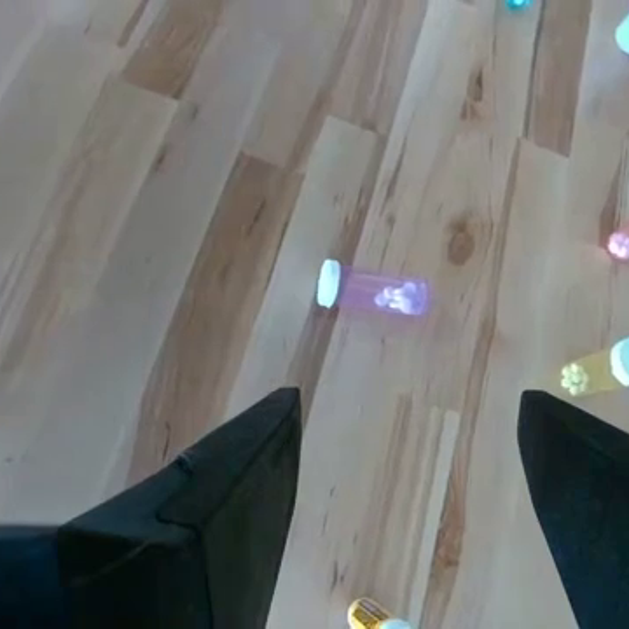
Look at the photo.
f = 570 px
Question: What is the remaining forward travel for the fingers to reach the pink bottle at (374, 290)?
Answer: 23.5cm.

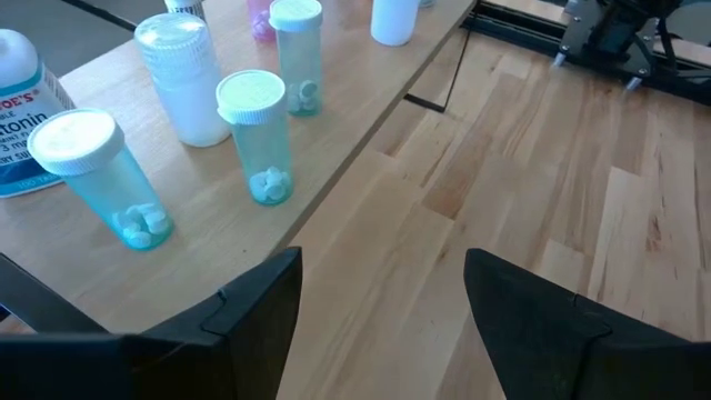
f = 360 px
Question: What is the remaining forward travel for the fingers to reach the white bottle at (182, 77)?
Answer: 7.5cm.

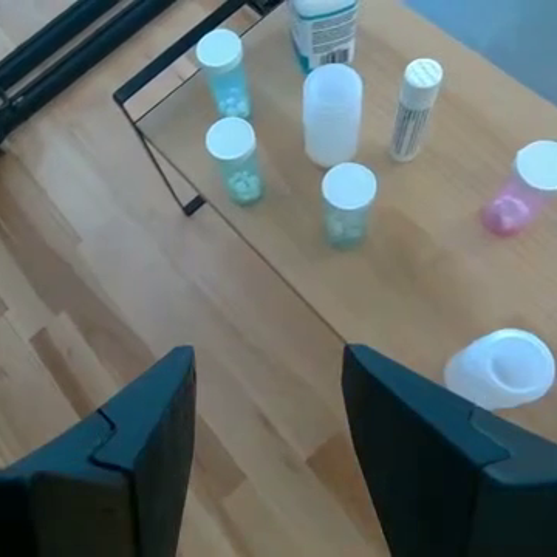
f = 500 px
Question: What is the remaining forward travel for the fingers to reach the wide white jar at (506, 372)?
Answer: 8.8cm.

